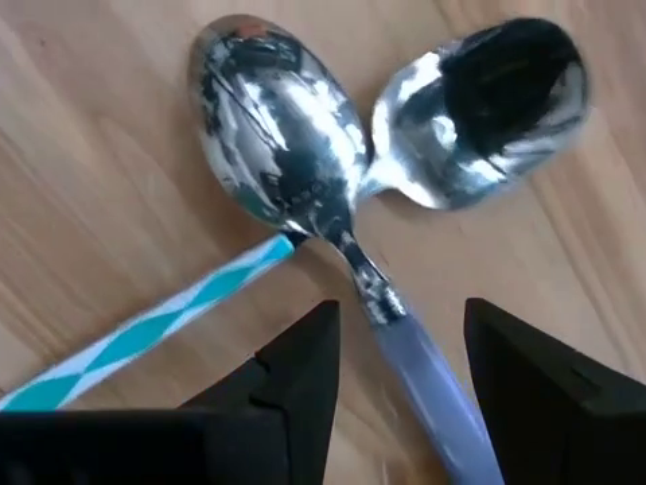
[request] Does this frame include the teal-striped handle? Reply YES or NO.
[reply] YES
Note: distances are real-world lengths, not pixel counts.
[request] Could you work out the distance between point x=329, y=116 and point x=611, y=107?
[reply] 77 mm
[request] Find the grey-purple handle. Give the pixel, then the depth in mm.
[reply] x=417, y=364, 115 mm
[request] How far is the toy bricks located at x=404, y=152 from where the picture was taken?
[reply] Toy bricks not found
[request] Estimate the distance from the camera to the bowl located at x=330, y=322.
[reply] Not visible
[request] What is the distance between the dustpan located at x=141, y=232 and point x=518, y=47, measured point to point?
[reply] No dustpan visible
